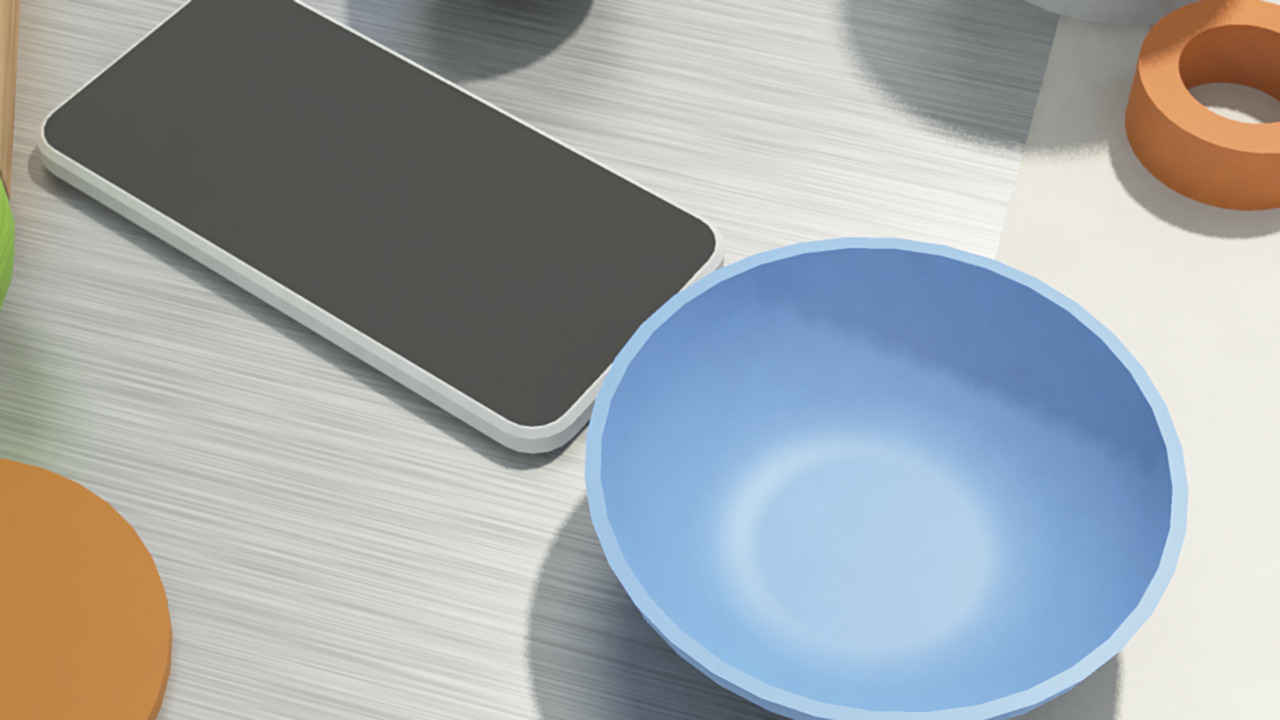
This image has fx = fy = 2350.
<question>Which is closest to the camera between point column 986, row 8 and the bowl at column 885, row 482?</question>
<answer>The bowl at column 885, row 482.</answer>
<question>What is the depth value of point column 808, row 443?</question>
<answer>About 48.5 cm.</answer>
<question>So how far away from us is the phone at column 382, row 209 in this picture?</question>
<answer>About 51.9 cm.</answer>
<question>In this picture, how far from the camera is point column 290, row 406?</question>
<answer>About 49.5 cm.</answer>
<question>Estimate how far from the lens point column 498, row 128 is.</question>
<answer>About 53.5 cm.</answer>
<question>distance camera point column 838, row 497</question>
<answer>About 47.7 cm.</answer>
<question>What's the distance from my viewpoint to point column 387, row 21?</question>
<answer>About 56.8 cm.</answer>
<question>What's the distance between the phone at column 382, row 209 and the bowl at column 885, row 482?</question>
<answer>About 12.8 cm.</answer>
